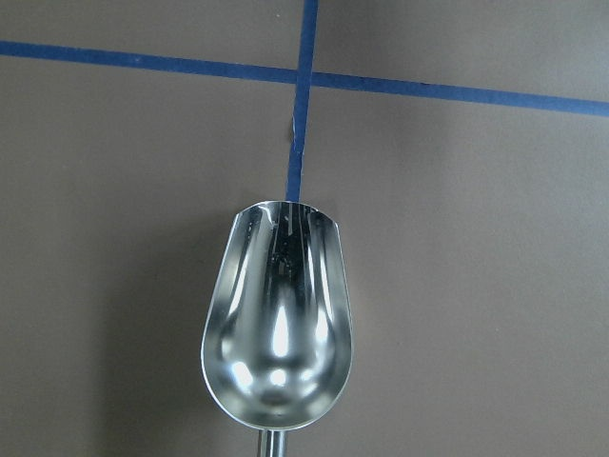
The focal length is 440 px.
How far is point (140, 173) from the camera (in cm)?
31.4
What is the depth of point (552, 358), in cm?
33.2
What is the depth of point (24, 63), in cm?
30.8
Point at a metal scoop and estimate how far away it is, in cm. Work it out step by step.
Location: (276, 349)
Edge pixels: (205, 328), (350, 328)
Span in pixels = 350 - 205 = 145 px
Actual span: about 9.8 cm
Depth = focal length * actual span / span in pixels = 440 * 9.8 / 145 = 29.7 cm
